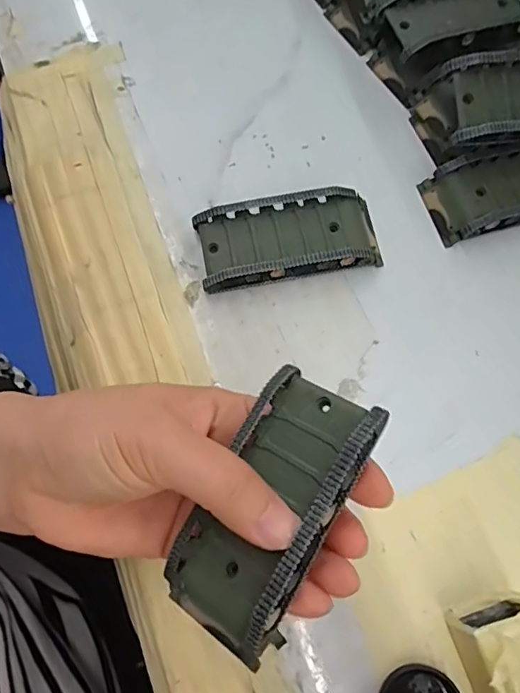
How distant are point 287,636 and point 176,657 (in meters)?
0.050

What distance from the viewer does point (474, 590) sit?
0.782 ft

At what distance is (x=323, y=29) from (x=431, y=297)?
19.8cm

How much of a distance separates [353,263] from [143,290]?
0.370 feet

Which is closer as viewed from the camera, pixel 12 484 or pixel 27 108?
pixel 12 484

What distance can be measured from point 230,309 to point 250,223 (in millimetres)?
49

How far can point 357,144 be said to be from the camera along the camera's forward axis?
316mm

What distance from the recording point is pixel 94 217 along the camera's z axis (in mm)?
290

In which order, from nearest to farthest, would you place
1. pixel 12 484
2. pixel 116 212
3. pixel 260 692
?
pixel 12 484 < pixel 260 692 < pixel 116 212

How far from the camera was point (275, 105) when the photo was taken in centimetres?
32.4

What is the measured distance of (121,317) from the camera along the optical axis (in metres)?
0.269

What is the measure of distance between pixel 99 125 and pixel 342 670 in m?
0.315

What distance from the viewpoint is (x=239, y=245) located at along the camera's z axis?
0.922 feet

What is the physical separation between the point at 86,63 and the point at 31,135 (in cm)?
6.3

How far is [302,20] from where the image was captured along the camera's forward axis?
0.347 meters

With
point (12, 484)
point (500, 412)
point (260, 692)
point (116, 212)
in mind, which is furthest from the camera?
point (116, 212)

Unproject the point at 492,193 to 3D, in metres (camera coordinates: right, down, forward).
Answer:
(0.130, -0.085, 0.291)

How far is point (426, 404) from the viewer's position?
0.266 meters

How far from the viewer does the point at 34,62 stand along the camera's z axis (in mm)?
329

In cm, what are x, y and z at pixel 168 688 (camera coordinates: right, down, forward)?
(-3.9, 14.7, 22.5)

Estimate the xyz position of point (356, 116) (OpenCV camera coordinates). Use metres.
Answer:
(0.060, -0.142, 0.322)

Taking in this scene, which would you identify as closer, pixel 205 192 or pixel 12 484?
pixel 12 484

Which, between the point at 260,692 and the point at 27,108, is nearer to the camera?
the point at 260,692
